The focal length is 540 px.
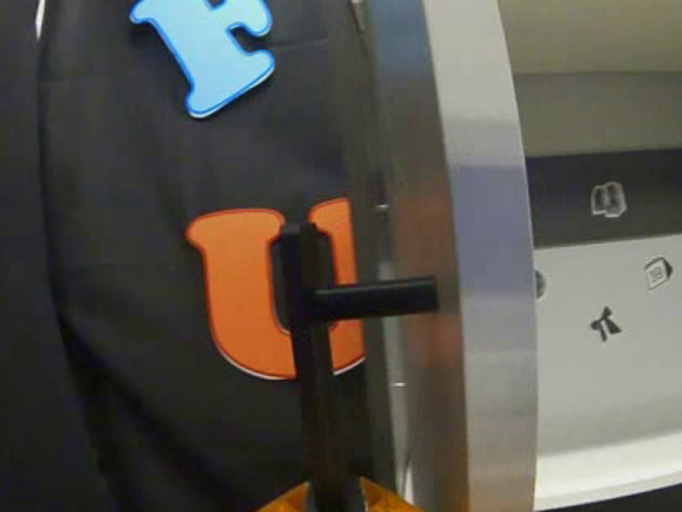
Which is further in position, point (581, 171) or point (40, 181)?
point (40, 181)

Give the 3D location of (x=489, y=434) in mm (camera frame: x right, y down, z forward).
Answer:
(35, 48, 115)

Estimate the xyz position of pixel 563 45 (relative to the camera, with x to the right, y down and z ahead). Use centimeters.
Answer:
(21.7, -23.3, 44.8)

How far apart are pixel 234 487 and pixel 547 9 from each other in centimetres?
92.3

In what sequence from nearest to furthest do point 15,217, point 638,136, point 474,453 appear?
point 474,453 → point 638,136 → point 15,217

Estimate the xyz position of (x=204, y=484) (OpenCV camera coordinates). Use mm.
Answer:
(-247, 467, 851)

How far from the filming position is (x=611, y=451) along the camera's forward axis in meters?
0.444

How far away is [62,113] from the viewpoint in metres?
0.798

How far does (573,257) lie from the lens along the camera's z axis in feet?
1.929

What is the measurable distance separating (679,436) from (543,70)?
0.482 meters

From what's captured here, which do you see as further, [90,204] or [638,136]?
[90,204]

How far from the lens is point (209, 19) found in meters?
0.821

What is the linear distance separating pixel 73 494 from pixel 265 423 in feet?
1.182

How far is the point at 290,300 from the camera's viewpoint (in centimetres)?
11.5

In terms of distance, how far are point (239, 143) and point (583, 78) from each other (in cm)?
53.8

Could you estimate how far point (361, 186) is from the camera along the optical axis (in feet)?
1.053

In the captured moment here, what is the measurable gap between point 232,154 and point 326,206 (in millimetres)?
185

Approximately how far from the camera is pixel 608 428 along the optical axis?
53.1 centimetres

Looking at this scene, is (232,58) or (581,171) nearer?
(581,171)

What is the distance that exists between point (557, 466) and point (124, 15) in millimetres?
1027

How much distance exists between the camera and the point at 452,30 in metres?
0.113

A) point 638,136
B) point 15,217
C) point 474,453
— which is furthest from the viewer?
point 15,217

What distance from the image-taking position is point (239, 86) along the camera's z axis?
2.727 feet
